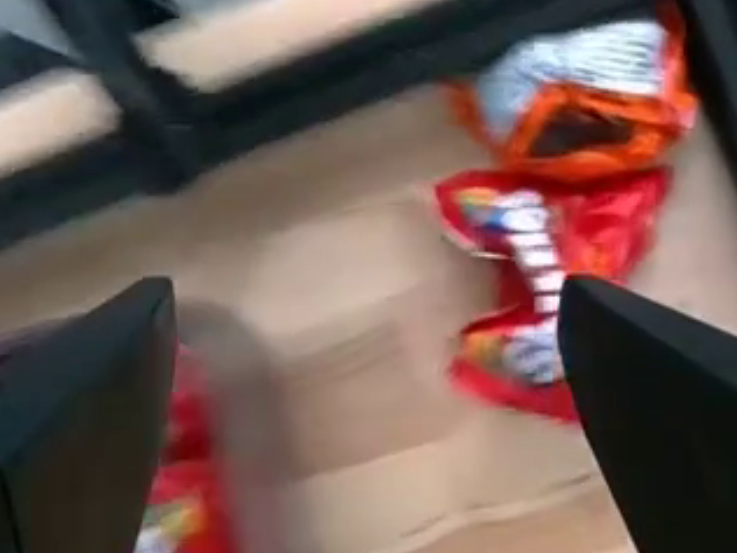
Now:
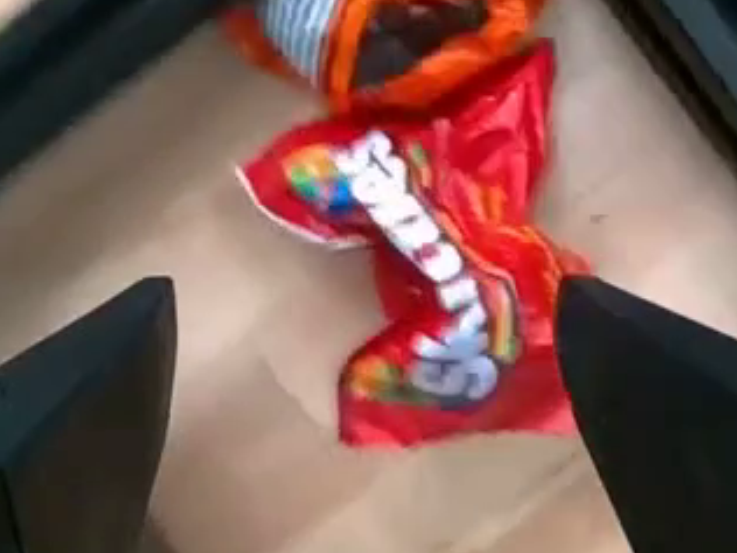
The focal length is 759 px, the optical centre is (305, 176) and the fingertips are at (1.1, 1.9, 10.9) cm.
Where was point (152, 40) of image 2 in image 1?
[393, 87]
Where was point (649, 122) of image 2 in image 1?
[731, 250]
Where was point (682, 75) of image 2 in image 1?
out of view
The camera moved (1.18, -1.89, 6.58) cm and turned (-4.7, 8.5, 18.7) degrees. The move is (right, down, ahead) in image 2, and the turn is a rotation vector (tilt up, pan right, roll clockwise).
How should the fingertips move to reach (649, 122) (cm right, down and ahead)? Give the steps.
Match in image 1: (731, 250)
Lens distortion: small
Corrected for the turn = (731, 250) rotated by (4.7, -8.5, -18.7) degrees = (587, 72)
Parallax in x = 587 − 649 = -62 px
Pixels from centre = 587 − 305 = 282 px
Depth = (focal length × move right − pixels from centre × move ahead) / parallax = (759 × 1.18 − 282 × 6.58) / (-62) = (895.62 − 1855.56) / (-62) = -959.94 / (-62) = 15.5 cm
Right of the camera = (x − centre x) × depth / focal length = (649 − 305) × 15.5 / 759 = 7.0 cm
Down from the camera = (y − centre y) × depth / focal length = (122 − 176) × 15.5 / 759 = -1.1 cm
From the fingertips = (right, down, depth) − fingertips = (7.0, -1.1, 15.5) − (1.1, 1.9, 10.9) = (5.9, -3.0, 4.6) cm
Between the fingers? no
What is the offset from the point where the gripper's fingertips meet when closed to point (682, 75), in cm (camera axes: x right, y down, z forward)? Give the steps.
Match in image 1: out of view, so can't triangulate
Estimated depth ≈ 14.8 cm
Right of the camera = (x − centre x) × depth / focal length = (682 − 305) × 14.8 / 759 = 7.4 cm
Down from the camera = (y − centre y) × depth / focal length = (75 − 176) × 14.8 / 759 = -2.0 cm
From the fingertips = (right, down, depth) − fingertips = (7.4, -2.0, 14.8) − (1.1, 1.9, 10.9) = (6.3, -3.9, 3.9) cm
Between the fingers? no
